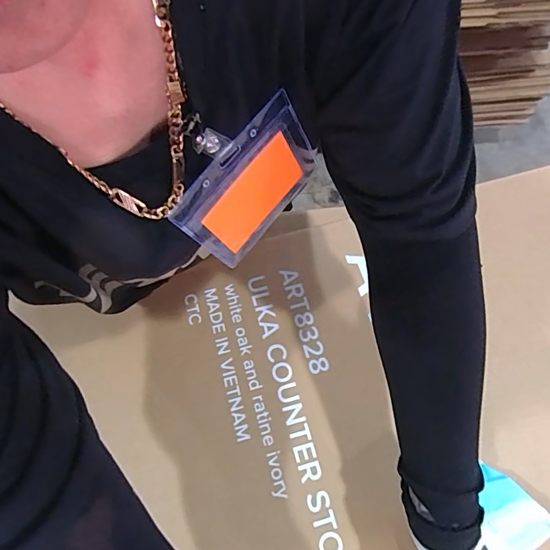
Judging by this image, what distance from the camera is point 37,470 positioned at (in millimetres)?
207

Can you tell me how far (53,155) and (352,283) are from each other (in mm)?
363

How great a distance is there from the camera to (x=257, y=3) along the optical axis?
7.73 inches

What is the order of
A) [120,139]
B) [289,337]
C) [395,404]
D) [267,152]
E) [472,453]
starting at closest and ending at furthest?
[120,139]
[267,152]
[472,453]
[395,404]
[289,337]

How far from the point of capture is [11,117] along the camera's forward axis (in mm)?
182

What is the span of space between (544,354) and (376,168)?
33.6cm

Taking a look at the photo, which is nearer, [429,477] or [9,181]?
[9,181]

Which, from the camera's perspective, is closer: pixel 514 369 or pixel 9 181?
pixel 9 181

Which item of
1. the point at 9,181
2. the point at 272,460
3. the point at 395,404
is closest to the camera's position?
the point at 9,181

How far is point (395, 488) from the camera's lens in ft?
1.35

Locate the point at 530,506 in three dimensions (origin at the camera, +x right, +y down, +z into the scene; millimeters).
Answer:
(215, 195, 354)

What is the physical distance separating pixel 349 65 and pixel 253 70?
0.05 m

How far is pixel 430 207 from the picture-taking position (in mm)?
278

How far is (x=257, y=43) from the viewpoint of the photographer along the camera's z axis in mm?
212

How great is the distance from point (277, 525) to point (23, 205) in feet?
1.17

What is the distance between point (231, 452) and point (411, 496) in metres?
0.18

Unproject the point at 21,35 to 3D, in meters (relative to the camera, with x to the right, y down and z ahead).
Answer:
(-0.064, -0.061, 0.107)

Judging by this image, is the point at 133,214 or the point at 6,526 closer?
the point at 6,526

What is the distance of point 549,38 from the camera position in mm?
1260

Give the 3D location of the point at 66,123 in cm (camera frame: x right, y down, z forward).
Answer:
(-10.3, -7.4, 20.7)

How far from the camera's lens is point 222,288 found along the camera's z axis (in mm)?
499

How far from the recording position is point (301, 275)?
1.663 feet

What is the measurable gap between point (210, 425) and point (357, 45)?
1.211 feet
